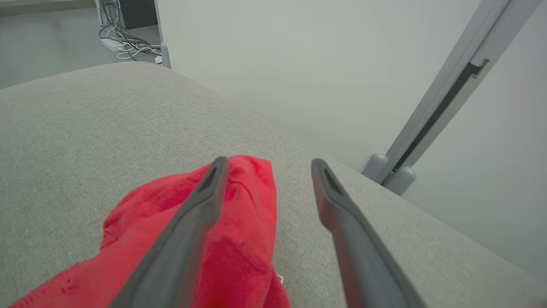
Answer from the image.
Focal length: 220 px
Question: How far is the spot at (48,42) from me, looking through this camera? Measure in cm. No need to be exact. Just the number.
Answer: 139

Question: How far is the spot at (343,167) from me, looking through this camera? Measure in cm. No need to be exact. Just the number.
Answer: 31

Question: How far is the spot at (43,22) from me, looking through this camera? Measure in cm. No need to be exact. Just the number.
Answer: 166

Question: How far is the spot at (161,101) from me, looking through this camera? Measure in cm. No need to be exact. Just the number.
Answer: 35

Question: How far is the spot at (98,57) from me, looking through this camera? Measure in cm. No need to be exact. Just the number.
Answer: 127

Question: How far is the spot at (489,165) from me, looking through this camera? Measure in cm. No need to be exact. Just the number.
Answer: 39

